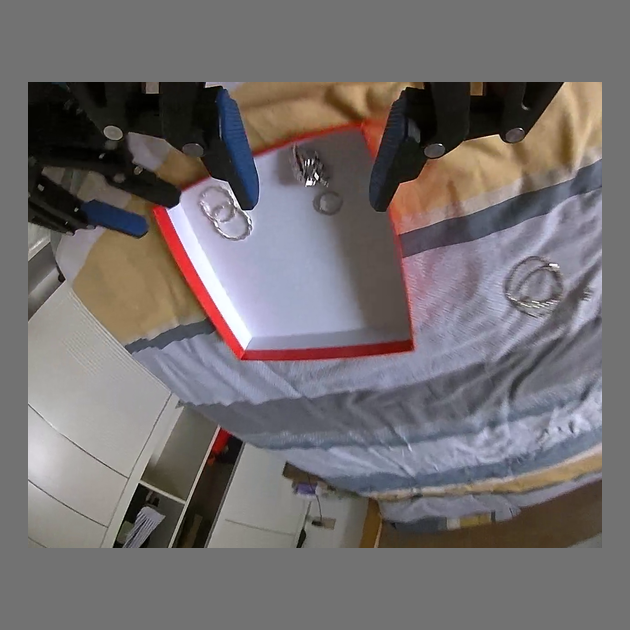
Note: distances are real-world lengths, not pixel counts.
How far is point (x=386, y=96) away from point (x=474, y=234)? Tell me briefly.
13.2cm or so.
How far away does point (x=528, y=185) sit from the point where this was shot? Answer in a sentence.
Its depth is about 15.4cm.
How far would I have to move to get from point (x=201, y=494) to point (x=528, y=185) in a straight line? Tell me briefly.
Estimated: 187.9cm.
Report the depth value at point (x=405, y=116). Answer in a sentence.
It's roughly 6.1cm from the lens.
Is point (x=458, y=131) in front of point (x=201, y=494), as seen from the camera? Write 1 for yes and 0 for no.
1
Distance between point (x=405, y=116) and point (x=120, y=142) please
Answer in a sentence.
The distance is about 13.2cm.
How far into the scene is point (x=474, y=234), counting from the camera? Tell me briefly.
Depth: 20.0cm.
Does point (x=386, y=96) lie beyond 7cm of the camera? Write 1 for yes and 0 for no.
1
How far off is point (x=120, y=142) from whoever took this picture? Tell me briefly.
Depth: 9.4cm.
